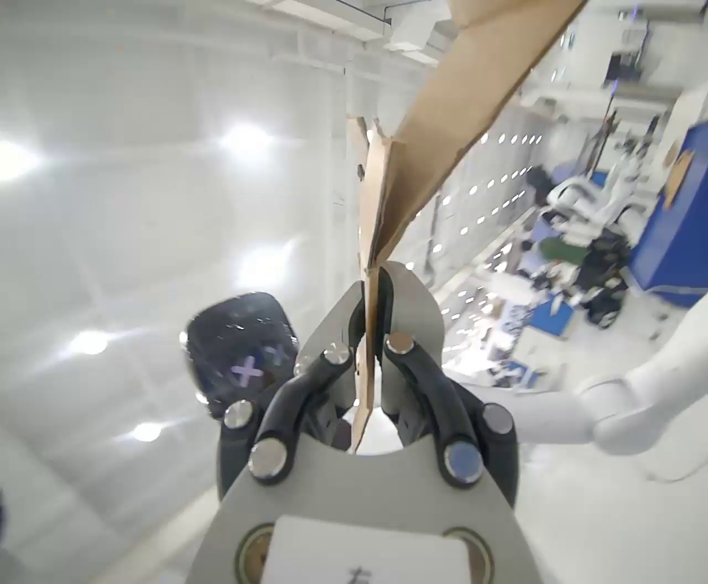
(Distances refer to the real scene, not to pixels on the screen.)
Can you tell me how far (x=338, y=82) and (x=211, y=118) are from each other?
1.81 meters

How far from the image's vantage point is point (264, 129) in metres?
3.27

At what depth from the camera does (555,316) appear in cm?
404.2

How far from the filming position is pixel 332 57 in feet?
11.46

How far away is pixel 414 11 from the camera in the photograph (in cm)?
320.3

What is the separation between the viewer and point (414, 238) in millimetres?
5223

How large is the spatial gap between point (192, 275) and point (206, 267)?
0.19 meters

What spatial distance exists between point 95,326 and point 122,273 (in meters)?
0.67

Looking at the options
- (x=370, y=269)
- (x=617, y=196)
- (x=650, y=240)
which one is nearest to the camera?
(x=370, y=269)

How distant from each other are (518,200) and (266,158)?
638.7 cm

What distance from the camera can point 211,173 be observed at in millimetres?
3074

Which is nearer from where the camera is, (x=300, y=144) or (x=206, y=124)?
(x=206, y=124)

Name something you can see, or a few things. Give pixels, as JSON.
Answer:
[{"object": "cardboard", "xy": [443, 109]}]

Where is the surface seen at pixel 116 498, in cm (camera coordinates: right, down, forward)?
(-307.6, 270.2, 283.7)

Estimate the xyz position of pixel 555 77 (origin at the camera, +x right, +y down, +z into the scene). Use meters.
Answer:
(3.865, -4.090, 5.105)

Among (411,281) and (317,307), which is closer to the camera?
(411,281)

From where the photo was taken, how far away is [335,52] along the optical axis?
3.50 meters

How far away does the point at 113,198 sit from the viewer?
2618mm
